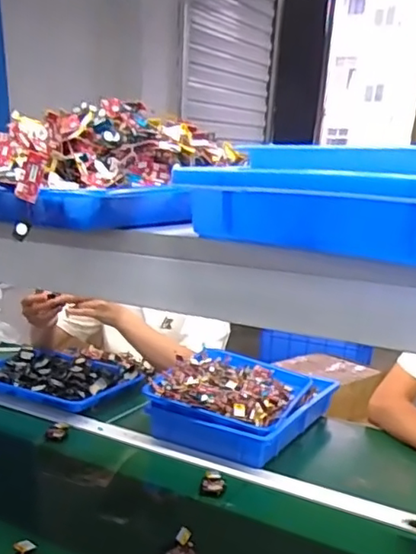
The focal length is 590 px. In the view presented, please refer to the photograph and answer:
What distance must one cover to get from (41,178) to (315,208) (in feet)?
0.585

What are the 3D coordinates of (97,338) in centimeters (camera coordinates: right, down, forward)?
(-28.3, 16.3, 148.8)

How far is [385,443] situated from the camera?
1.040 m

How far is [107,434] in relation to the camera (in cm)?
100.5

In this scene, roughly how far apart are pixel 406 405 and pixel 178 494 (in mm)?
447

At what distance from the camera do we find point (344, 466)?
97.6cm

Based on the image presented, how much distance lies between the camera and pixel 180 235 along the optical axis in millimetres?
429

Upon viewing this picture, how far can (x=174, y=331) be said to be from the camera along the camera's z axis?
1.334m

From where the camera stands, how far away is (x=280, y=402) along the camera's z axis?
983 mm

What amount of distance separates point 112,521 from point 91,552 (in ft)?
0.306

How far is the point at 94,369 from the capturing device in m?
1.158

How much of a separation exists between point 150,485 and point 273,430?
0.257 m

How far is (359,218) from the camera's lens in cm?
33.4

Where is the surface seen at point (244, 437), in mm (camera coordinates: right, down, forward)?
(60, 258, 907)

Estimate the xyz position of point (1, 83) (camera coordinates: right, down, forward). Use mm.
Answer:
(-781, -690, 2404)

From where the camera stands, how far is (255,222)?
0.386 metres
